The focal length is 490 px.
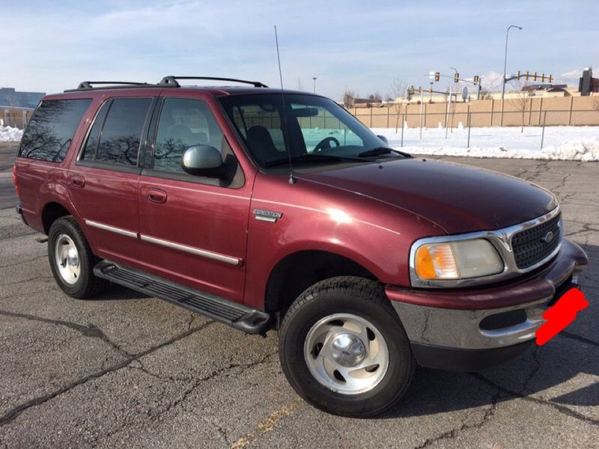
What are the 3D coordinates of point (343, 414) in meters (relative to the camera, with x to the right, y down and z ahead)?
(0.25, 1.07, 2.76)

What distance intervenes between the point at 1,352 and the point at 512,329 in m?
3.48

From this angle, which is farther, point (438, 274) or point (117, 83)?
point (117, 83)

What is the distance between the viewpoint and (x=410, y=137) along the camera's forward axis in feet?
113

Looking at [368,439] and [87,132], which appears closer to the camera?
[368,439]

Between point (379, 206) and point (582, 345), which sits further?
point (582, 345)

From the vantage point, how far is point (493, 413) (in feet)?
9.18

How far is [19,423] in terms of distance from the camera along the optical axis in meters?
2.75

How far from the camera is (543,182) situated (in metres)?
11.5

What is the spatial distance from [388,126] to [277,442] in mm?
57146

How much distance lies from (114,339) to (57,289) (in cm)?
159

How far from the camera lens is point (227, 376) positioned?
3.25 meters

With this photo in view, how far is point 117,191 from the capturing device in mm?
3842

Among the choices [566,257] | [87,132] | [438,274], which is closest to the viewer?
[438,274]

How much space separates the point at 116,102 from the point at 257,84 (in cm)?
126

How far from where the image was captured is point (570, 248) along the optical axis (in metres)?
3.23

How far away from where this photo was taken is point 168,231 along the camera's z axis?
352 centimetres

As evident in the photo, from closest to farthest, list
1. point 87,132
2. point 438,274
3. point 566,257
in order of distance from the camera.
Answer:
point 438,274
point 566,257
point 87,132

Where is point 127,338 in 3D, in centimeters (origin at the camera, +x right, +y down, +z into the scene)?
(-134, 89, 380)

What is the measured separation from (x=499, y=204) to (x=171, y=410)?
2218 millimetres

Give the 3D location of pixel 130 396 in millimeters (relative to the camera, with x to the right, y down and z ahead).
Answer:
(-1039, 1062, 3006)

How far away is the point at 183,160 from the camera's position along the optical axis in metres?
3.09

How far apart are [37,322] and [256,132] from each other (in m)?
2.53
